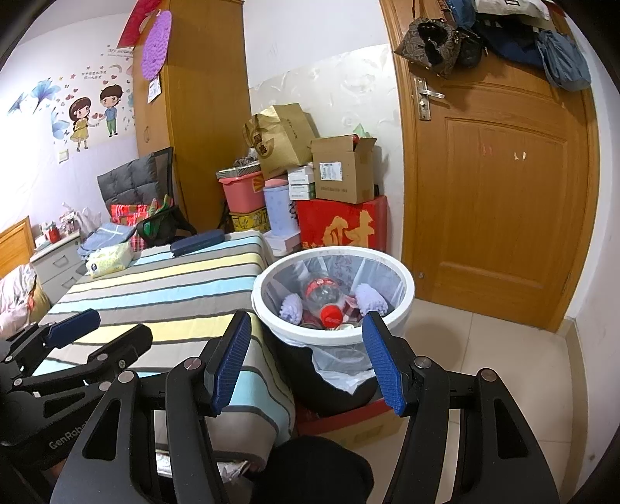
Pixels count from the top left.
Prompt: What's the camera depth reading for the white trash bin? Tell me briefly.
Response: In this image, the depth of the white trash bin is roughly 273 mm.

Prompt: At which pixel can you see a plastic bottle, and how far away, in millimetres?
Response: [323, 293], 356 mm

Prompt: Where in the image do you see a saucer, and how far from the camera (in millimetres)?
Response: I don't see any saucer in this image.

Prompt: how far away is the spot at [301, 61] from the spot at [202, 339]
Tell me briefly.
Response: As the crow flies, the spot at [202, 339] to the spot at [301, 61] is 1273 mm.

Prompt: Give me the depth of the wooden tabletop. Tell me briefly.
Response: No wooden tabletop in view, so I can't say.

